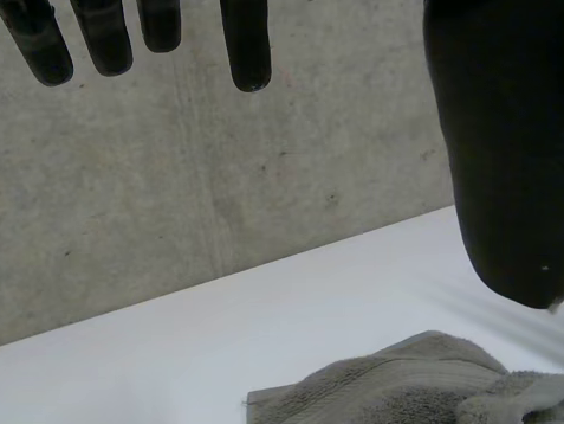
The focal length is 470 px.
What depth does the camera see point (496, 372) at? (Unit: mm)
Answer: Around 354 mm.
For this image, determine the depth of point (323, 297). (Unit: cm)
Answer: Around 61 cm.
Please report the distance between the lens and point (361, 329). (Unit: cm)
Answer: Around 53 cm.
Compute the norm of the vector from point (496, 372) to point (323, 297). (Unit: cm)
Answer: Around 28 cm.
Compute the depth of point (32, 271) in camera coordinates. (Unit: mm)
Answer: Around 610 mm.
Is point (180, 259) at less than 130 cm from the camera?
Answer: Yes.
